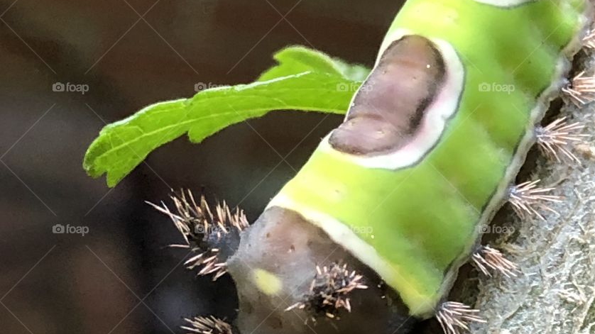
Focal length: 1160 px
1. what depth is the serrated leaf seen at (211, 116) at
45 mm.
